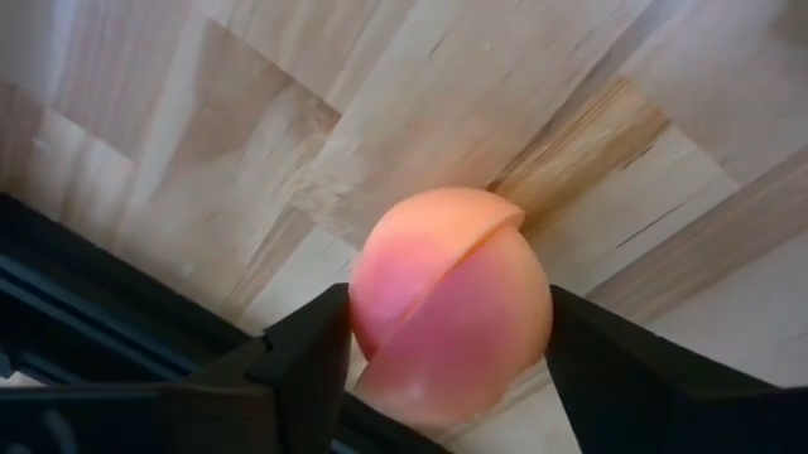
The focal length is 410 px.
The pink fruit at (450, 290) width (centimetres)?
4.4 centimetres
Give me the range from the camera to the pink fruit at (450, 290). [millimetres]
83 millimetres
